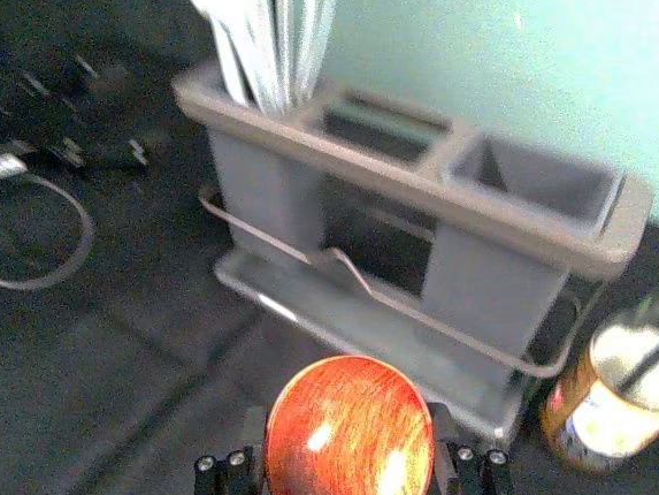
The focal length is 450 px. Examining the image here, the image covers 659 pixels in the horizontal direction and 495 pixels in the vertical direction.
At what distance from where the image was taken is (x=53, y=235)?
39.5 centimetres

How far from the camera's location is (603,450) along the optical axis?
9.08 inches

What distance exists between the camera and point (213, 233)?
1.300ft

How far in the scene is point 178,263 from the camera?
37.3cm

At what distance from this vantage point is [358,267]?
373 mm

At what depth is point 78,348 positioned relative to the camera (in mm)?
319

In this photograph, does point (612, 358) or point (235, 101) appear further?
point (235, 101)

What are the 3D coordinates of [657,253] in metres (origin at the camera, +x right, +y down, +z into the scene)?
(0.274, 0.005, 0.384)

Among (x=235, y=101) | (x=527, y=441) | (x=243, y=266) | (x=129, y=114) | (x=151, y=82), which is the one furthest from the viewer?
(x=151, y=82)

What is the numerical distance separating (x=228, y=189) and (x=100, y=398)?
164mm

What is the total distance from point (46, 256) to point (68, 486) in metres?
0.199

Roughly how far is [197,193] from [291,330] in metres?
0.184

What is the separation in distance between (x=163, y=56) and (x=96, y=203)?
0.322 meters

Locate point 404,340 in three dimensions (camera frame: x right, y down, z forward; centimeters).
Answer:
(5.2, 6.4, 31.4)

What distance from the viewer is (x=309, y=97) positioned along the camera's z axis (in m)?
0.242

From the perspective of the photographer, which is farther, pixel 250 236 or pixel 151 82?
pixel 151 82

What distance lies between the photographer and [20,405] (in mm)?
293

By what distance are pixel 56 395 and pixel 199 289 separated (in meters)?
0.120

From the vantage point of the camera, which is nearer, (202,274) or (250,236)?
(250,236)

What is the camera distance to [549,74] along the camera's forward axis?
66.5 centimetres

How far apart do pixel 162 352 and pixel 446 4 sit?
0.644m

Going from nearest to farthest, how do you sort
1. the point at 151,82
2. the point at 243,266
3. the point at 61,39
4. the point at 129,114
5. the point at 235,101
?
the point at 235,101, the point at 243,266, the point at 129,114, the point at 151,82, the point at 61,39

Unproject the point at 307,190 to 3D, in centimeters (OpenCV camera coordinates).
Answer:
(-1.4, -3.5, 28.0)
